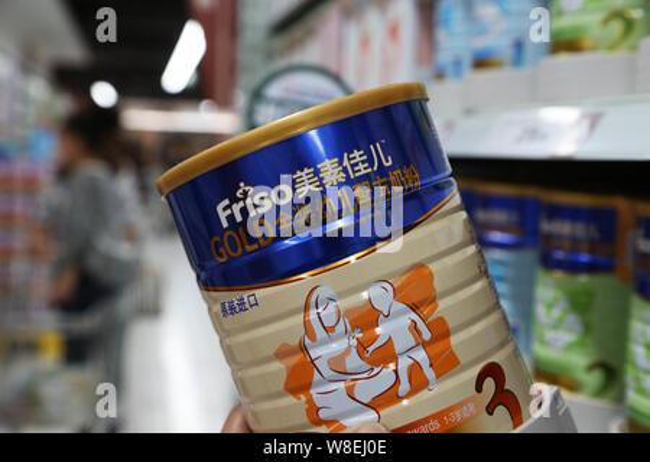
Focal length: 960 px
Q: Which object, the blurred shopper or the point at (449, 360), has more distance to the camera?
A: blurred shopper
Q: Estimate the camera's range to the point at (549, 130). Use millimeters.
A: 1332
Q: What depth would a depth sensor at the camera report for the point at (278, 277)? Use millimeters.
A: 1073
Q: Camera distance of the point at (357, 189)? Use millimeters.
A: 1067
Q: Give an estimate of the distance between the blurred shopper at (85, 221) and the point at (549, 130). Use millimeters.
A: 3194
